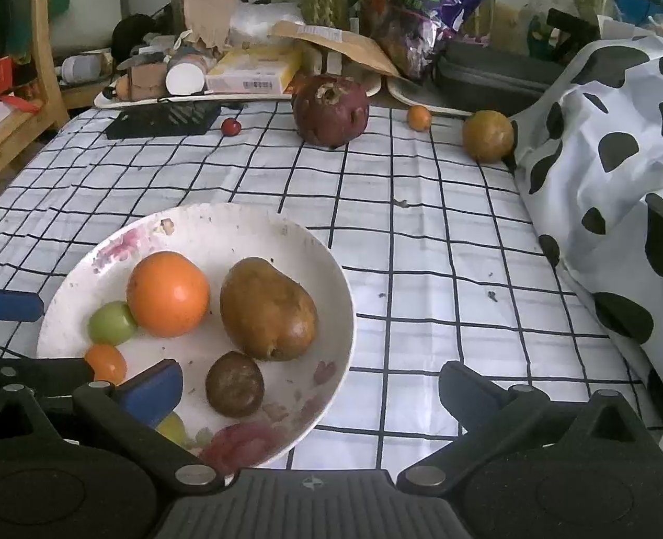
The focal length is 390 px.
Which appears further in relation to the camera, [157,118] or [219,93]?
[219,93]

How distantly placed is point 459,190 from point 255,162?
0.198 m

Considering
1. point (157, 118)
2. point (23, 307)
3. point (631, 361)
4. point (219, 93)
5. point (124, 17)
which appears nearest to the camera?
point (23, 307)

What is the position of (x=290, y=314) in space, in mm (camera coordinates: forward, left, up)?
(205, 22, -24)

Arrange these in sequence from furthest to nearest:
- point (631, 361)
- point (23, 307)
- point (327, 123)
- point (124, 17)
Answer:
point (124, 17)
point (327, 123)
point (631, 361)
point (23, 307)

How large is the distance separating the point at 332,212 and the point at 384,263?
68 millimetres

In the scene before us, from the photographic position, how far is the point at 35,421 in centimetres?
5.9

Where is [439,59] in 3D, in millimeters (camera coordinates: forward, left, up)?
(438, -142, 269)

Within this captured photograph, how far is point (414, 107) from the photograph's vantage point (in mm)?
410

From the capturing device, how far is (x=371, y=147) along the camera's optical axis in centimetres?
39.3

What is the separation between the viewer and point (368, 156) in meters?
0.380

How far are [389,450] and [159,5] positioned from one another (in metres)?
1.210

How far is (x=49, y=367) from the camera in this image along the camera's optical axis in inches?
5.43

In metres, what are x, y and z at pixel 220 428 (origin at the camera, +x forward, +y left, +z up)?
(0.195, 0.060, -0.087)

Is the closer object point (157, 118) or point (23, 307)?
point (23, 307)

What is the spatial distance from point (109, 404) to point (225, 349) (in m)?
0.156

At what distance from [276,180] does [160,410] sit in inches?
10.95

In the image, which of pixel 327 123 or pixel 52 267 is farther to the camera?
pixel 327 123

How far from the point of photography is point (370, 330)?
9.65 inches

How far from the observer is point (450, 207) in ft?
1.071

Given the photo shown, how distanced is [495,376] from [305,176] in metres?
0.237

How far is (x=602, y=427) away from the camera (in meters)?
0.071

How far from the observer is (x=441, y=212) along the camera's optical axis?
0.322 metres
